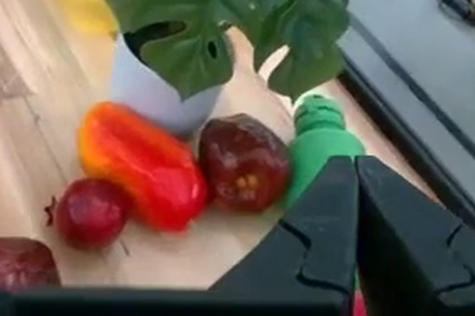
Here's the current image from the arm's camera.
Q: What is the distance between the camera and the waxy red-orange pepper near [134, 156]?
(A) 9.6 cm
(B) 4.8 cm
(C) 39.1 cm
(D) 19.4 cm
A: (C)
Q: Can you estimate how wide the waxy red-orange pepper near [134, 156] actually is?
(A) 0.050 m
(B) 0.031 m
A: (A)
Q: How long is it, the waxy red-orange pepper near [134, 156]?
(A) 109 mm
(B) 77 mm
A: (A)
